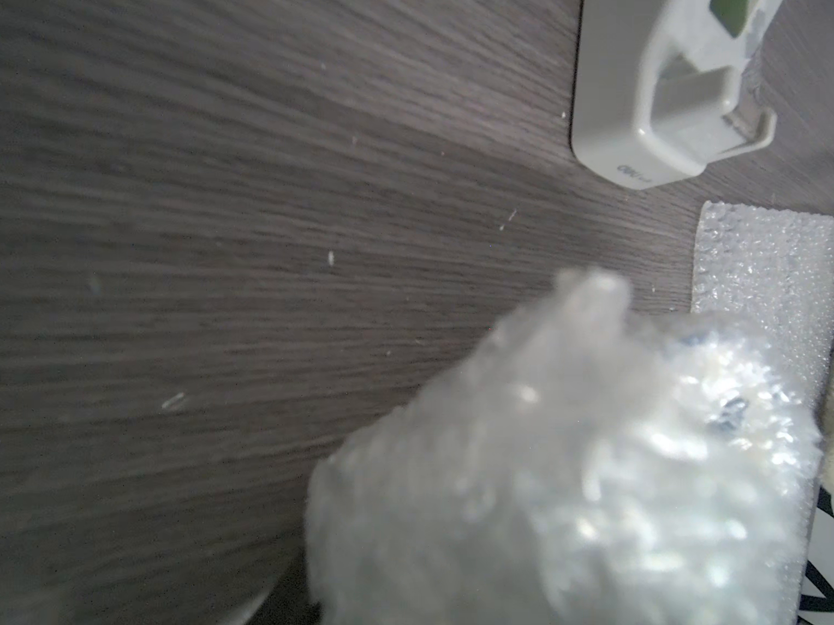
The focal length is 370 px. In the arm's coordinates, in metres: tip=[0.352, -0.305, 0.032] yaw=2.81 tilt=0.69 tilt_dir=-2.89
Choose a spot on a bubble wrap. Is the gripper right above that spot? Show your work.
Bubble wrap: pixel (768, 256)
Where the gripper would land: (404, 495)
Offset right in the image ≈ 0.260 m
Offset up in the image ≈ 0.069 m
Image right, in the arm's axes = (cos(yaw), sin(yaw)) = (cos(2.81), sin(2.81)) = (-0.946, 0.326)
Image up, in the arm's axes = (-sin(yaw), cos(yaw)) = (-0.326, -0.946)
Move = offset right * image right + offset up * image up = 0.260 * (-0.946, 0.326) + 0.069 * (-0.326, -0.946) = (-0.268, 0.019) m
Target = tip + move = (0.352, -0.305) + (-0.268, 0.019) = (0.084, -0.286) m
Distance to move = sqrt((-0.268)^2 + 0.019^2) = 0.269 m
Lined up (within 0.02 m)? 0.269 >= 0.02, so no
